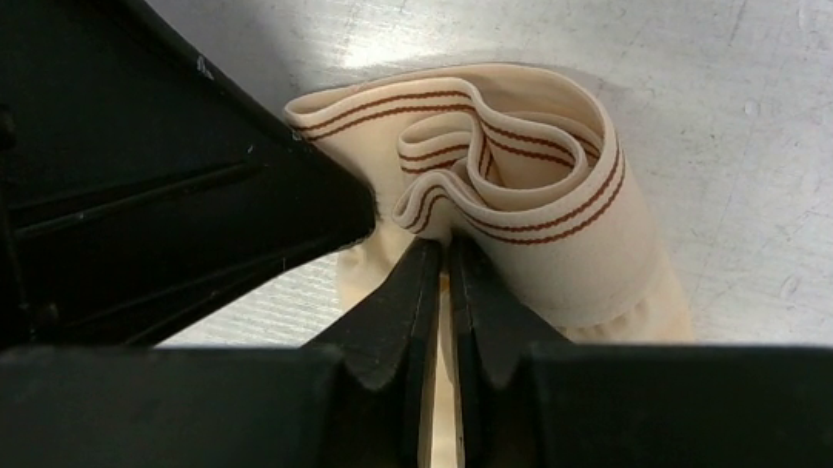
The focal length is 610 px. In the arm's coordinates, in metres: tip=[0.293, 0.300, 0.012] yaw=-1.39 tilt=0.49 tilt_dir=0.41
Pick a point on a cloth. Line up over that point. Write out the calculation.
Cloth: at (502, 154)
Going straight down, the gripper lands at: (438, 224)
Gap right in the picture ≈ 0.016 m
Gap up in the picture ≈ 0.023 m
Picture right, in the arm's axes = (cos(yaw), sin(yaw)) = (cos(-1.39), sin(-1.39)) = (0.180, -0.984)
Picture up, in the arm's axes = (-sin(yaw), cos(yaw)) = (0.984, 0.180)
Move = gap right · picture right + gap up · picture up = 0.016 · (0.180, -0.984) + 0.023 · (0.984, 0.180) = (0.026, -0.012) m
Target = tip + move = (0.293, 0.300) + (0.026, -0.012) = (0.319, 0.288) m
Distance to move = √(0.026² + (-0.012)²) = 0.029 m
Already lined up (within 0.02 m)? 0.029 ≥ 0.02, so no
